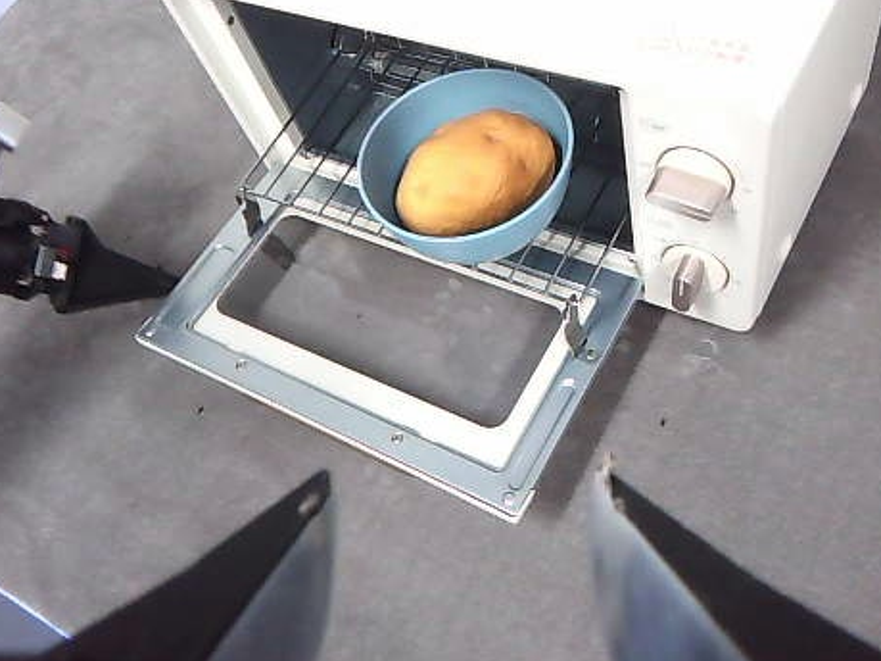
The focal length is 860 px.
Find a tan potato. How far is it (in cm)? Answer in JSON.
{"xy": [475, 171], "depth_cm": 45.4}
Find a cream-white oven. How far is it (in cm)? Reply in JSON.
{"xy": [603, 22], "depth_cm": 39.0}
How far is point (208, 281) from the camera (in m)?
0.589
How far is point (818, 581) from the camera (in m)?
0.442
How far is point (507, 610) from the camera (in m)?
0.468
